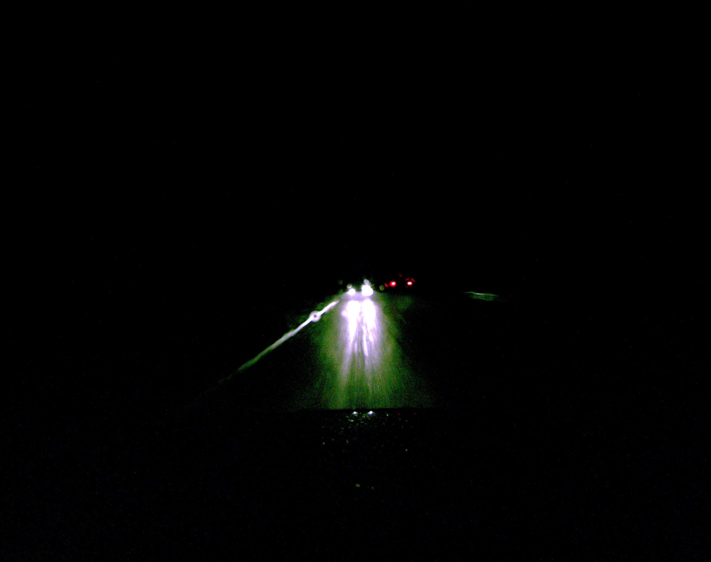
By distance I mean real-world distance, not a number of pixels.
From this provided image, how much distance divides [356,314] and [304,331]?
13.3 ft

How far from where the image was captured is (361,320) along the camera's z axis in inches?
420

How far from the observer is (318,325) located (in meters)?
10.1

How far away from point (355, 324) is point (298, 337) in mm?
2614

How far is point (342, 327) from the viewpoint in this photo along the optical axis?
9.45 metres

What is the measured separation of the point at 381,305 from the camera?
16.6 m

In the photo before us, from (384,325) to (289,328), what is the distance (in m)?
3.41

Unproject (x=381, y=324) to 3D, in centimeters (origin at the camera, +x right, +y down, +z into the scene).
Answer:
(92, 154, 941)

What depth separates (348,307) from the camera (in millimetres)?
17007

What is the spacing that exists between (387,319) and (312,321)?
3259mm

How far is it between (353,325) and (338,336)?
6.30ft

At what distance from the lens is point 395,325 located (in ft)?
30.4

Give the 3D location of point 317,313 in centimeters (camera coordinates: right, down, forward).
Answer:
(-208, 153, 1304)

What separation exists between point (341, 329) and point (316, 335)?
1.24 metres

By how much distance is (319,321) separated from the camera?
11.0 meters

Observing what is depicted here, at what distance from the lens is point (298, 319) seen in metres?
10.4

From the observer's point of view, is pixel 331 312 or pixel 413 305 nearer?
pixel 331 312

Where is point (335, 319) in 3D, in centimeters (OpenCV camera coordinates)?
(-95, 163, 1133)

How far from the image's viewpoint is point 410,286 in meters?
22.7
